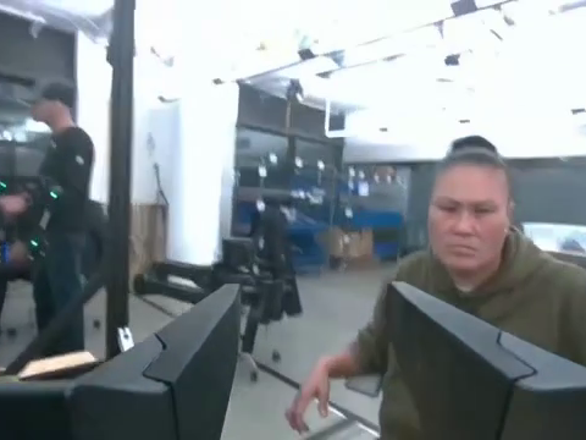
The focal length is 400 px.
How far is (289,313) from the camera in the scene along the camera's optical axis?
2.058 meters

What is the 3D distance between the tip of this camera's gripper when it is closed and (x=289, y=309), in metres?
1.992

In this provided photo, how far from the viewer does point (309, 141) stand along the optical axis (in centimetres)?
407.2

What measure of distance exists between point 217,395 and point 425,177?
14.207ft

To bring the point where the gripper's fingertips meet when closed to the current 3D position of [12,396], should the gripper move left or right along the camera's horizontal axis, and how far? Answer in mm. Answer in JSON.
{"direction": "left", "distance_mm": 32}

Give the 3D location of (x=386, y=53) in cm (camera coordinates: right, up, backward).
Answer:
(76.6, 137.3, -328.1)

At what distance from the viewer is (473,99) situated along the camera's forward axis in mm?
3791

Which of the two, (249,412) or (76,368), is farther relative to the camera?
(249,412)

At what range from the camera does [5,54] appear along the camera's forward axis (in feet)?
10.423

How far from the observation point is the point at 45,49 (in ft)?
11.100

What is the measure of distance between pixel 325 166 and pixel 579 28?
2269 millimetres

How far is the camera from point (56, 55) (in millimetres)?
3437

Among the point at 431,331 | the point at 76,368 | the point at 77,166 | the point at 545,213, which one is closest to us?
the point at 431,331

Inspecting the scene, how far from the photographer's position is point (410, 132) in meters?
4.013

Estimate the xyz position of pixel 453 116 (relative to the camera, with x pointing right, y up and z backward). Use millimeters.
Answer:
(1555, 1001, -3875)

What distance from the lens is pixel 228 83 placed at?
369.7cm

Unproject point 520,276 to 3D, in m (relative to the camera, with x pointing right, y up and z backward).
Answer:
(0.303, -0.076, -0.531)

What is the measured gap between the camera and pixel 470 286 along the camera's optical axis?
554 millimetres

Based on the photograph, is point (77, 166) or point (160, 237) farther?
point (160, 237)

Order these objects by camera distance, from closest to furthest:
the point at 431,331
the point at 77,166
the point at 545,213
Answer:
the point at 431,331, the point at 77,166, the point at 545,213

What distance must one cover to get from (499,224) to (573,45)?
334.0cm

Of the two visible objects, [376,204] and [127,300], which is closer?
[127,300]

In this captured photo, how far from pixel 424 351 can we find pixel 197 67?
12.831 ft

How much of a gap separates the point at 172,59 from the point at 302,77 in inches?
48.38

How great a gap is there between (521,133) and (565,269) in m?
3.665

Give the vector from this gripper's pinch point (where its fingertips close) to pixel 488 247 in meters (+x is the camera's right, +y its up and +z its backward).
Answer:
(0.252, -0.016, -0.419)

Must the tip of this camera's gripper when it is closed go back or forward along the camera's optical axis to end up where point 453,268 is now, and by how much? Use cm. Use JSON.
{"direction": "forward", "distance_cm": 43.8}
